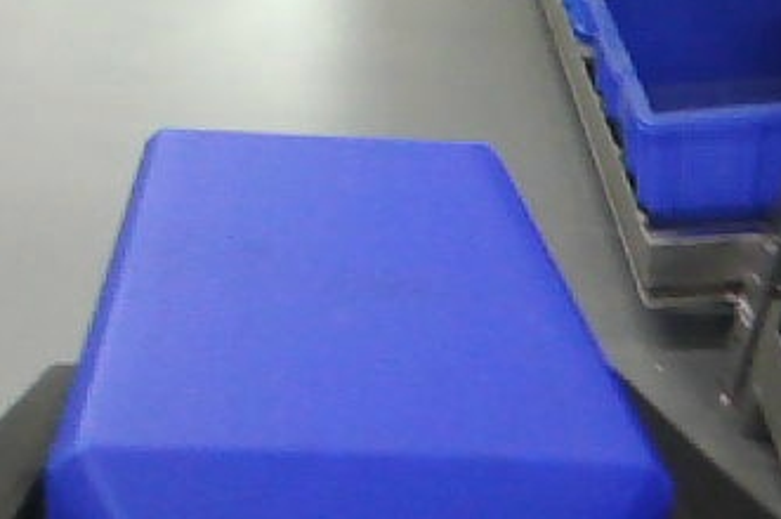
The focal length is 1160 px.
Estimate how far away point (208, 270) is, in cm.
10.9
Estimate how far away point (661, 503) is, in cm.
8.8
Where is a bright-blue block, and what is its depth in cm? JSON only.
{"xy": [355, 475], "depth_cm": 8.5}
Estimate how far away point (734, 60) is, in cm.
168.4
